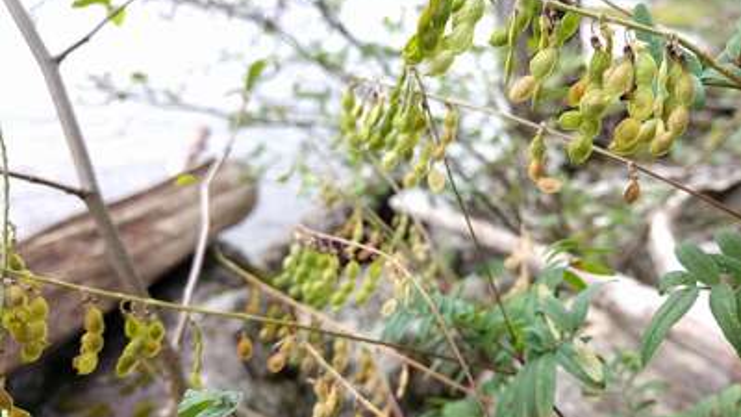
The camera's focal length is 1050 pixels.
Operator: Looking at the seed pod cluster located at 638,95, how wide is it, in mm? A rough figure will do. Answer in JSON.
Robot: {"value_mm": 42}
Operator: Can you tell how far the seed pod cluster located at 638,95 is from the camera, in mm? A rough figure will do. Answer in JSON.
Robot: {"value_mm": 311}
Operator: What depth would a depth sensor at the camera report for the thin branch located at 601,152, in mm? A rough figure will do. Answer in JSON.
Robot: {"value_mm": 385}
